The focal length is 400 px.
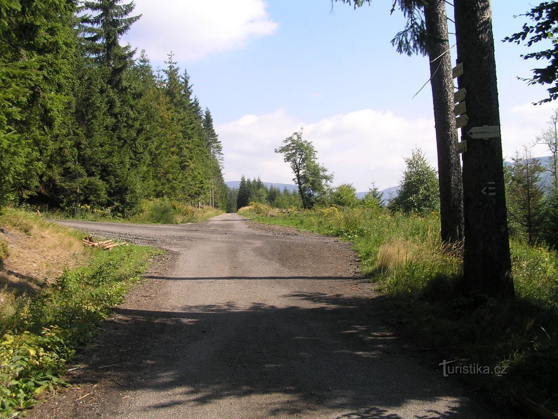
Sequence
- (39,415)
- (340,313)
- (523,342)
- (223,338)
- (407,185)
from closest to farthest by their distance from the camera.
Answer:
(39,415) → (523,342) → (223,338) → (340,313) → (407,185)

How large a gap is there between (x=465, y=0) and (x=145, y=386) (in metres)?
6.47

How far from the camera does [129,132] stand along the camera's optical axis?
102ft

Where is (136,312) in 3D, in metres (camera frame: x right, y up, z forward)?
(-2.40, -1.74, 6.74)

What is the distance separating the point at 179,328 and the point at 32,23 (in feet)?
26.6

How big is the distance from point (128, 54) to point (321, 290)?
2899cm

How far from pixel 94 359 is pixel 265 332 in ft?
7.18

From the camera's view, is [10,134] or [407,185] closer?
[10,134]

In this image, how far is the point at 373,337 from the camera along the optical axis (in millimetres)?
5379

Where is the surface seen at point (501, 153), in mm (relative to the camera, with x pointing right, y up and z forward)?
(3136, 783, 5629)

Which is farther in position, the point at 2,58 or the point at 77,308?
the point at 2,58

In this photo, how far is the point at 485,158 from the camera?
559 cm

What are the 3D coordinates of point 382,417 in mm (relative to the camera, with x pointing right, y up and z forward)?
(869, -1743, 3359)

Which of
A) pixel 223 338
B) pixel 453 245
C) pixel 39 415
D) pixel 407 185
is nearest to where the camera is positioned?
pixel 39 415

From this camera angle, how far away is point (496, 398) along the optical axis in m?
3.61

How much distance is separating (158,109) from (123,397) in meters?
42.4

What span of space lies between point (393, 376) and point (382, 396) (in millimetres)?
487

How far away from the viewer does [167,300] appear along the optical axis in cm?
757

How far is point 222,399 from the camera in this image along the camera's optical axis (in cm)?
373

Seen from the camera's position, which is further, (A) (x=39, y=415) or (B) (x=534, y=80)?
(B) (x=534, y=80)

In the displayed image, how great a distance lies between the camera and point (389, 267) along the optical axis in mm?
8609

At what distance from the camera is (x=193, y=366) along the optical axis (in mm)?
4504

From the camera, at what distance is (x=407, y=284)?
740 cm
